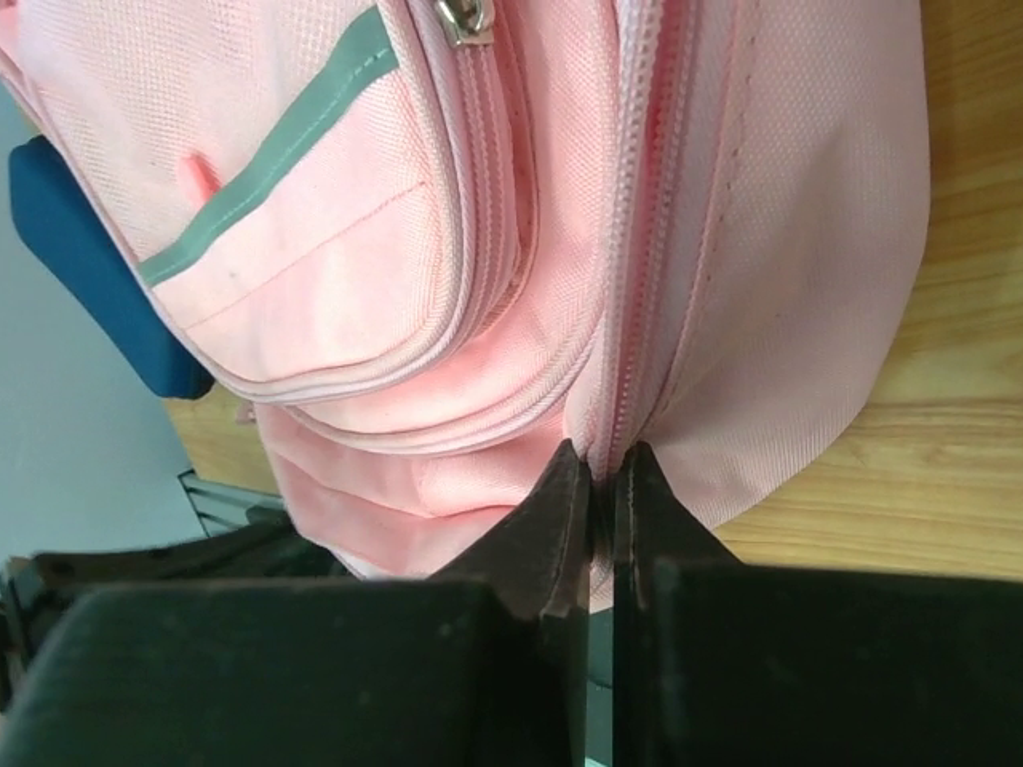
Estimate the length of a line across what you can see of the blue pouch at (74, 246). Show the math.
Real size ≈ 21.0 cm
Edge pixels: (10, 153), (177, 397)
Apparent size = √((177 - 10)² + (397 - 153)²) = 296 px
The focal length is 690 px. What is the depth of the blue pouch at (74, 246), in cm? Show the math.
Depth = focal length · real size / apparent size = 690 · 21.0 / 296 = 49.0 cm
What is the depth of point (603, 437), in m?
0.123
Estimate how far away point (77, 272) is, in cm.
46.9
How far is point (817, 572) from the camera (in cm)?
3.5
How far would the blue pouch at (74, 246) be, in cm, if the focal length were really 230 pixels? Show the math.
Depth = focal length · real size / apparent size = 230 · 21.0 / 296 = 16.3 cm
